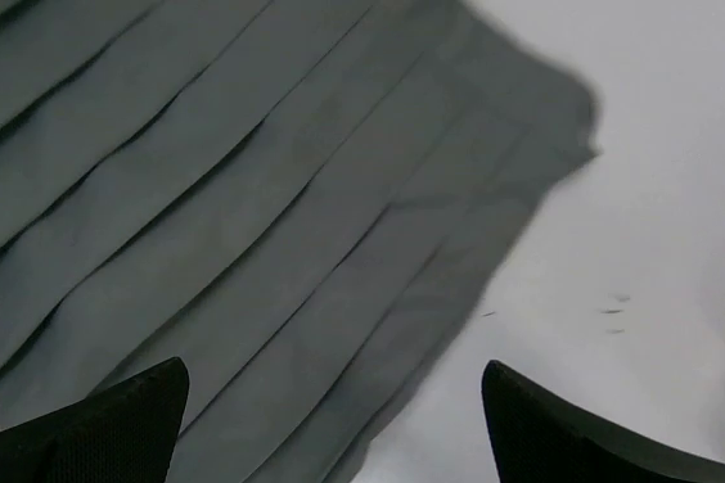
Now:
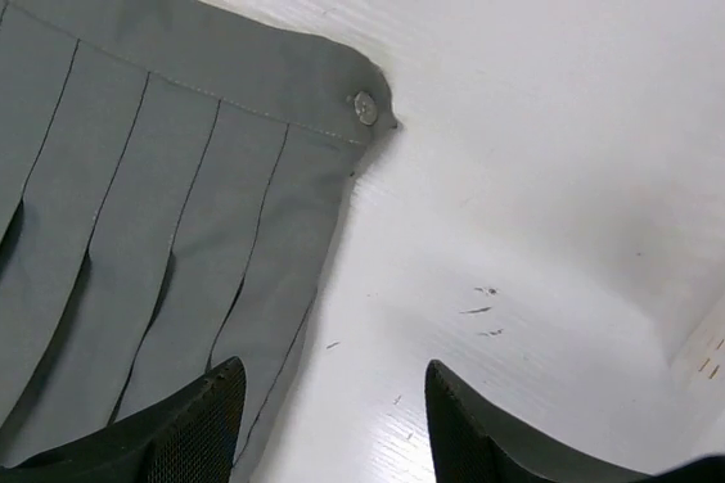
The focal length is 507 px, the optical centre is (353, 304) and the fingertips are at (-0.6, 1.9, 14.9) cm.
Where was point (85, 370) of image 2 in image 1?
[264, 286]
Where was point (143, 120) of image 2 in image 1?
[402, 88]
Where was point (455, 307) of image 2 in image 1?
[592, 305]
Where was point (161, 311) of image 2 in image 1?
[357, 249]
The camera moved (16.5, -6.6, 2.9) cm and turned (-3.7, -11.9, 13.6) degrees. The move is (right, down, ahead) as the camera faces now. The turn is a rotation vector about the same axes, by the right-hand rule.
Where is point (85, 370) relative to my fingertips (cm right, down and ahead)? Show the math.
Same point in image 1: (264, 286)
Lens distortion: small
With the camera's turn undone = (264, 286) rotated by (3.7, 11.9, -13.6) degrees = (364, 263)
Parallax in x = 364 - 85 = 279 px
Pixels from centre = 364 - 353 = 11 px
Depth = (focal length · move right - pixels from centre · move ahead) / parallax = (507 · 16.5 - 11 · 2.9) / 279 = (8365.5 - 31.9) / 279 = 8333.6 / 279 = 29.9 cm
Right of the camera ≈ -16.0 cm
Down from the camera ≈ 3.9 cm
Offset = (right, down, depth) - fingertips = (-16.0, 3.9, 29.9) - (-0.6, 1.9, 14.9) = (-15.4, 2.0, 15.0) cm
Would the fingertips close on that exact spot? no
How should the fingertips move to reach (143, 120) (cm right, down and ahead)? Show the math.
Same point in image 1: (402, 88)
Lens distortion: small
With the camera's turn undone = (402, 88) rotated by (3.7, 11.9, -13.6) degrees = (453, 22)
Parallax in x = 453 - 143 = 310 px
Pixels from centre = 453 - 353 = 100 px
Depth = (focal length · move right - pixels from centre · move ahead) / parallax = (507 · 16.5 - 100 · 2.9) / 310 = (8365.5 - 290) / 310 = 8075.5 / 310 = 26.1 cm
Right of the camera ≈ -10.9 cm
Down from the camera ≈ -9.6 cm
Offset = (right, down, depth) - fingertips = (-10.9, -9.6, 26.1) - (-0.6, 1.9, 14.9) = (-10.3, -11.5, 11.2) cm
Would the fingertips close on that exact spot? no
